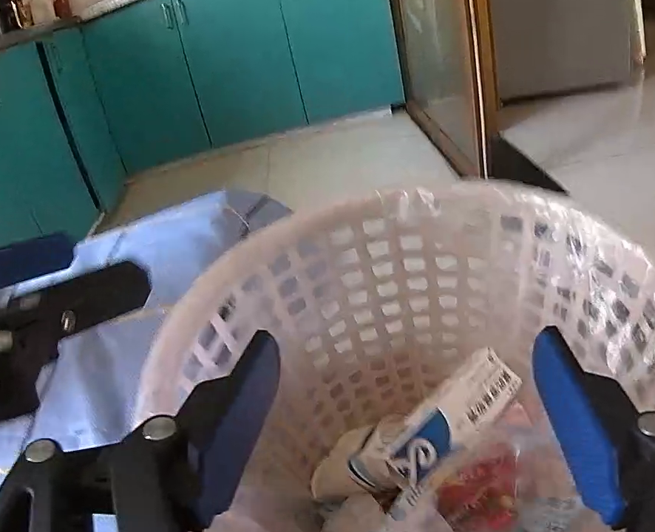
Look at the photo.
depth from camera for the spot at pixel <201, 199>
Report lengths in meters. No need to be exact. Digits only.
0.50
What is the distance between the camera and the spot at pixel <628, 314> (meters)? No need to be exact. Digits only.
0.22
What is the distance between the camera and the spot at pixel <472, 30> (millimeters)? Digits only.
903
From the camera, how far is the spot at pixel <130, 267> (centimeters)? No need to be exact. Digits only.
15
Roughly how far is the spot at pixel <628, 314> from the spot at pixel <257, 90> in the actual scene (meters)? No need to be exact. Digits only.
1.75
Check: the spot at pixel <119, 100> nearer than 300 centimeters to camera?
Yes
